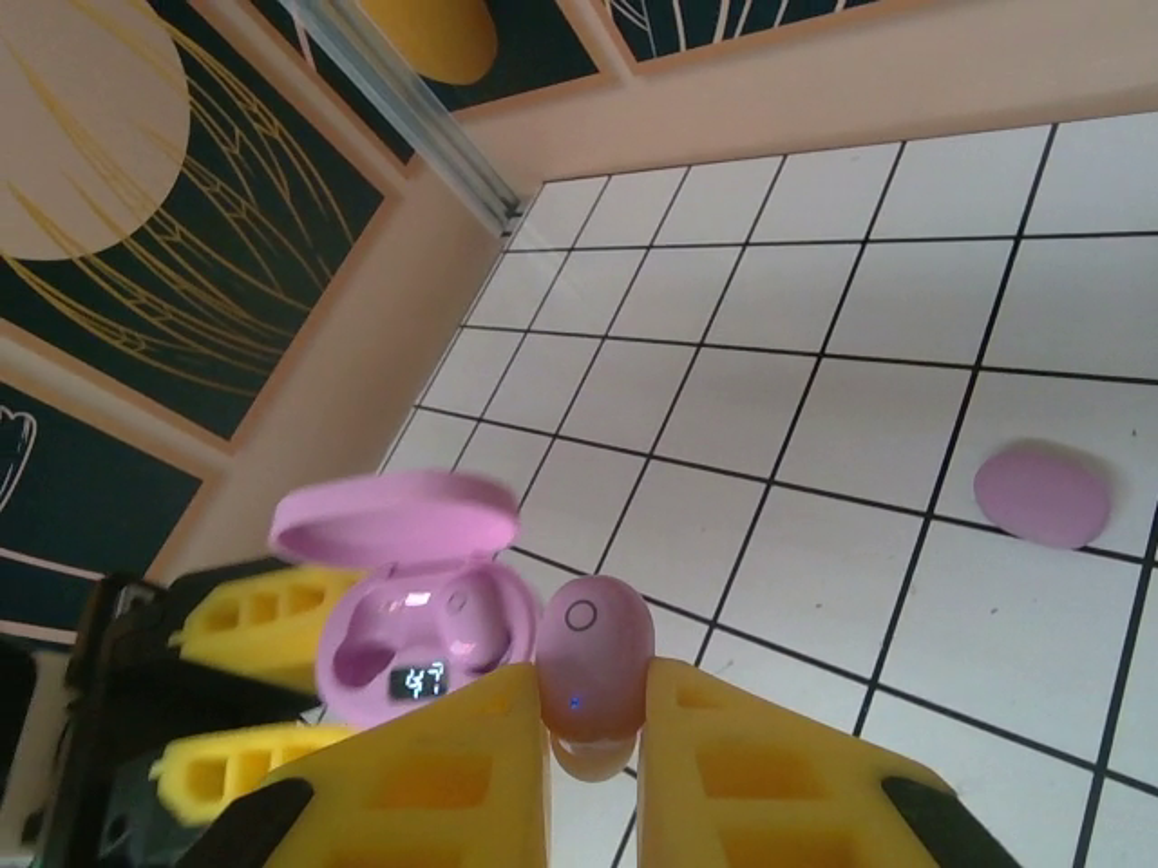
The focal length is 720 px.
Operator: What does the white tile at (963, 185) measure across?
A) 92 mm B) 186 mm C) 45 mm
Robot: A
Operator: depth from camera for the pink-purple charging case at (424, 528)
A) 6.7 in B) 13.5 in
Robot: A
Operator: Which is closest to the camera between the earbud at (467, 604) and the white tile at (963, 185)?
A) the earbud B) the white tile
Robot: A
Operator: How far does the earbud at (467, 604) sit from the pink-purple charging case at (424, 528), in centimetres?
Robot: 2.1 cm
